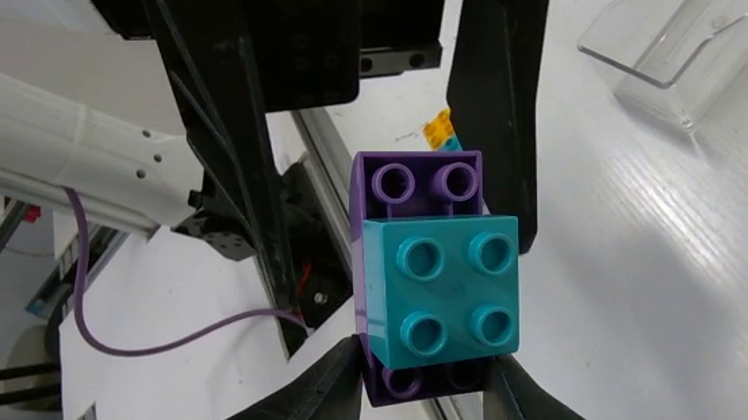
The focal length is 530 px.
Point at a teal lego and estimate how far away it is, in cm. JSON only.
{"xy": [441, 276], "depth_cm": 11.3}
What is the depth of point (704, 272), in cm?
33.9
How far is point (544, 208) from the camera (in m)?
0.418
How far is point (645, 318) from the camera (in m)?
0.353
